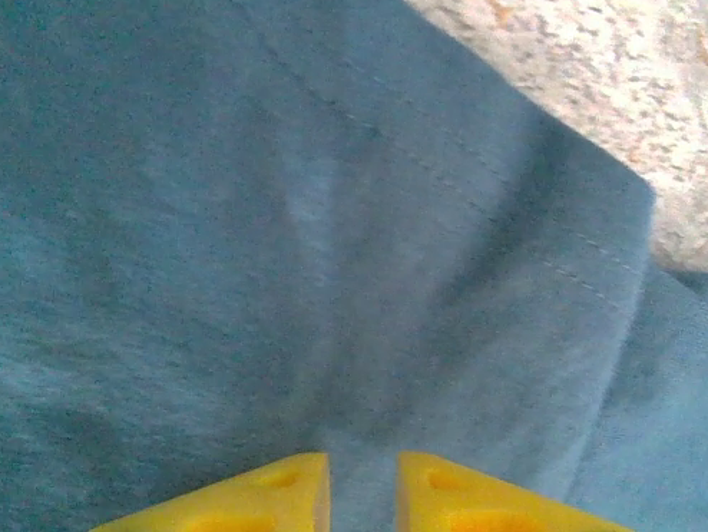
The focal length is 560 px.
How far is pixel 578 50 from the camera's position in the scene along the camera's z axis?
0.098 m

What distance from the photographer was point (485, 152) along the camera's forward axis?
0.304 ft

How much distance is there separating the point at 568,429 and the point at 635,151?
0.184 ft

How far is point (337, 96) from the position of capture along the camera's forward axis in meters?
0.085

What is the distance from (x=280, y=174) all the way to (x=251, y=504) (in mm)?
47

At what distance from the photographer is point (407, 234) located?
0.305 feet

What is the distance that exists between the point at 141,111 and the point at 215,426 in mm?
47

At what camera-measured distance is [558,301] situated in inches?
3.82

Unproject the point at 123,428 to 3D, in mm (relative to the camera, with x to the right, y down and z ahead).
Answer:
(-34, 24, 82)

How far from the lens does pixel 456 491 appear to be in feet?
0.246

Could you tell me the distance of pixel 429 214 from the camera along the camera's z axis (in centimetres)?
9.3

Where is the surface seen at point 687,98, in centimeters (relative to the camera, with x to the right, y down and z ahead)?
(6.7, -3.4, 11.2)

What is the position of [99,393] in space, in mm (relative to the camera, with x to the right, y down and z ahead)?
(-37, 19, 81)

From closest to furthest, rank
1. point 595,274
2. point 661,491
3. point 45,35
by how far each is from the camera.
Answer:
point 45,35 < point 595,274 < point 661,491

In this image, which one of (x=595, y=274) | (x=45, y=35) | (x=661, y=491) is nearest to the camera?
(x=45, y=35)

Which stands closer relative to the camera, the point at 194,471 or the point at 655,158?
the point at 194,471

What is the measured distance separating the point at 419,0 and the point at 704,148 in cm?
7.4

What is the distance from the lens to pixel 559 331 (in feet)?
0.325

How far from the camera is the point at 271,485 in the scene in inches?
3.06

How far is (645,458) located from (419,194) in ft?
0.313

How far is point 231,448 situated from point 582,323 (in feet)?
0.208
